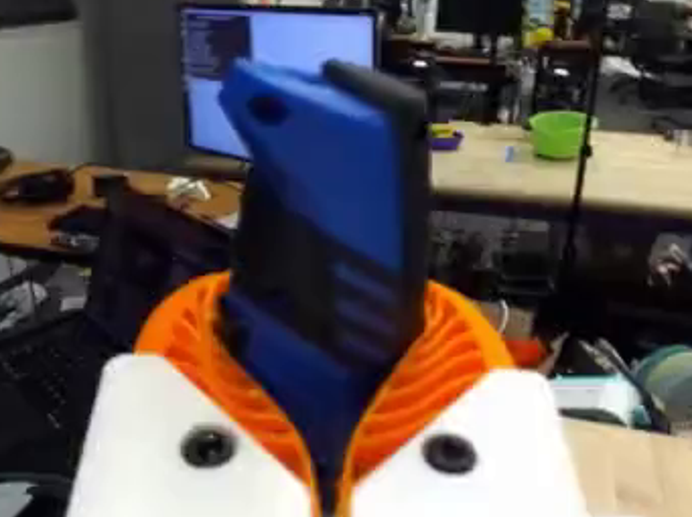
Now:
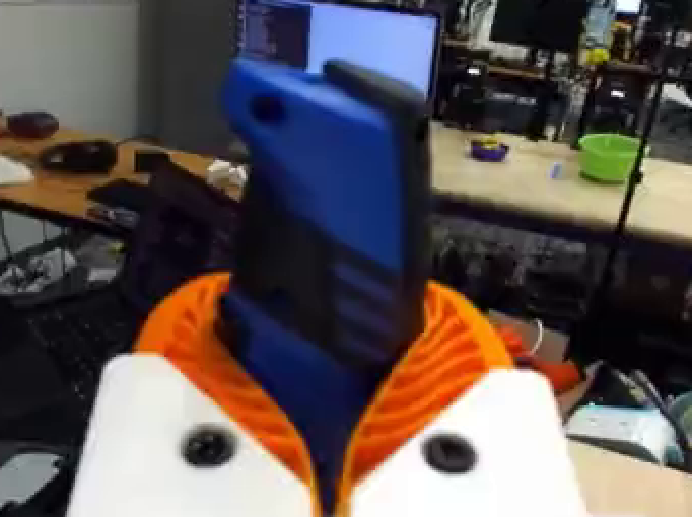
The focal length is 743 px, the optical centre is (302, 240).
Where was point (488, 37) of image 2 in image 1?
[433, 28]
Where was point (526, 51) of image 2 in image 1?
[471, 38]
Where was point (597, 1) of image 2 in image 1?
out of view
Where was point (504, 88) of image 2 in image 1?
[455, 76]
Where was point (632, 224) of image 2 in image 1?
[588, 197]
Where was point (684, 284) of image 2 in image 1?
[646, 251]
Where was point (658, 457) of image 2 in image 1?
[625, 420]
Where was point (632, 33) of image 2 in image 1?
[571, 10]
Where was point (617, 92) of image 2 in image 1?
[561, 70]
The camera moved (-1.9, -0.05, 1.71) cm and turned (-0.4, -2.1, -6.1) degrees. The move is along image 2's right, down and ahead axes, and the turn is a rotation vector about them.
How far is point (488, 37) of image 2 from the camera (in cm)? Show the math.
In image 1: (433, 28)
Lens distortion: small
Corrected for the turn = (433, 28) rotated by (0.4, 2.1, 6.1) degrees = (484, 37)
Parallax in x = 484 - 488 = -4 px, too small to triangulate
Estimated depth: about 525.4 cm
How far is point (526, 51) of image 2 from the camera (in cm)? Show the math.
In image 1: (471, 38)
Lens distortion: small
Corrected for the turn = (471, 38) rotated by (0.4, 2.1, 6.1) degrees = (521, 51)
Parallax in x = 521 - 526 = -5 px, too small to triangulate
Estimated depth: about 520.5 cm
